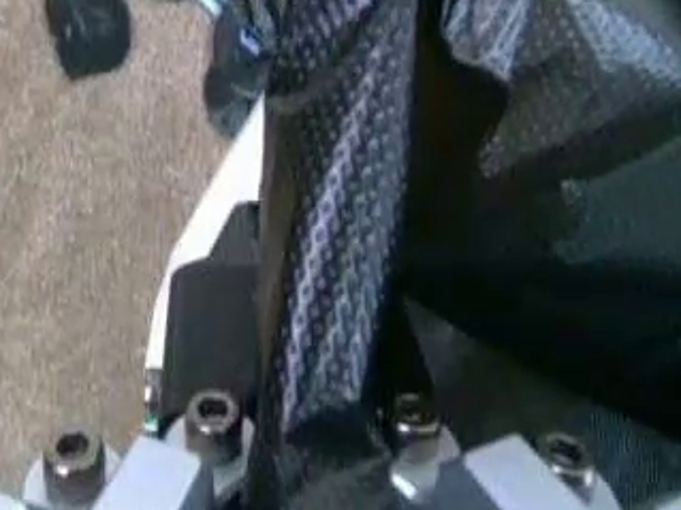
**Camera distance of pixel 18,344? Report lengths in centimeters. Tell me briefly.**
Along the camera's viewing axis, pixel 18,344 is 40.2 cm out.

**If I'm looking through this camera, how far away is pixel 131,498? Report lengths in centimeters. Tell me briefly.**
From the viewpoint of this photo, pixel 131,498 is 7.7 cm away.

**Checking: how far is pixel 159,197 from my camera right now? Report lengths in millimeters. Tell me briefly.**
In camera coordinates, pixel 159,197 has a depth of 480 mm.

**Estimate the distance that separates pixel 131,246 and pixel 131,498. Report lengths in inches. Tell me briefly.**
Between pixel 131,246 and pixel 131,498, the distance is 15.9 in.

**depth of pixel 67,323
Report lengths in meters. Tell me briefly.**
Pixel 67,323 has a depth from the camera of 0.424 m.

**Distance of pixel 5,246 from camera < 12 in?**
no

